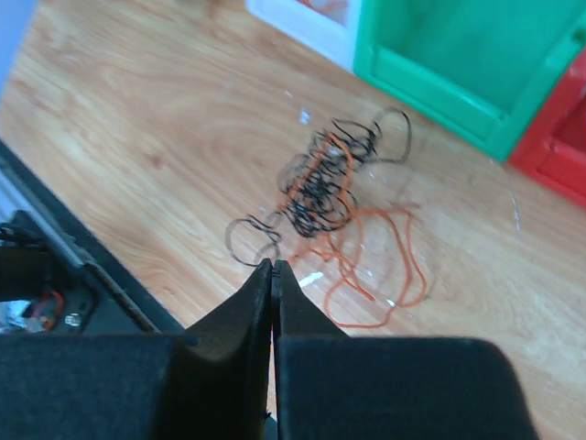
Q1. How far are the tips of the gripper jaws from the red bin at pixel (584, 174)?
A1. Approx. 174 millimetres.

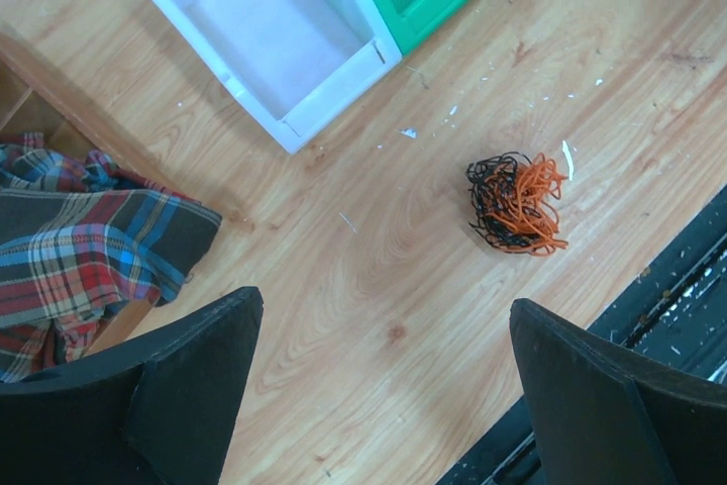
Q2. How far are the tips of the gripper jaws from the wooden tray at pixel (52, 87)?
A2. Approx. 378 millimetres.

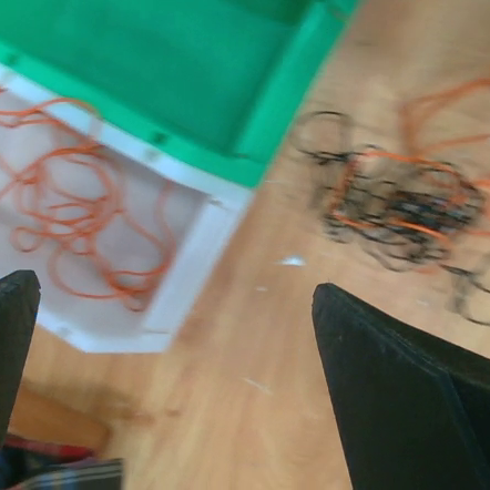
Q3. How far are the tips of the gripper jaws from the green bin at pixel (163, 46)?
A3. Approx. 210 millimetres.

